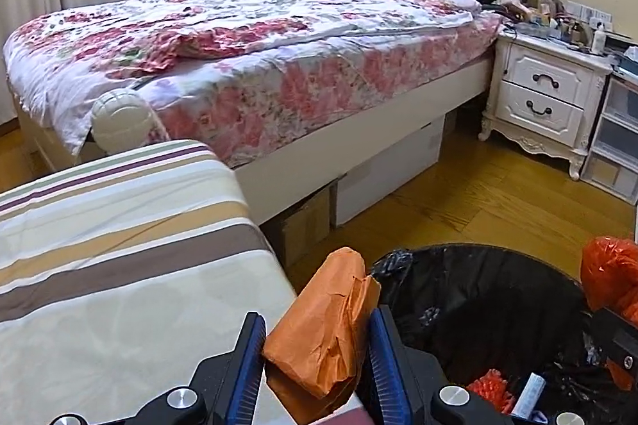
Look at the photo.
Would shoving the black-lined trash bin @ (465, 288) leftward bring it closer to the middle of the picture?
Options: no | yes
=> yes
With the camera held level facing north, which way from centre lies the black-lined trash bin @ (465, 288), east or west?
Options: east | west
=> east
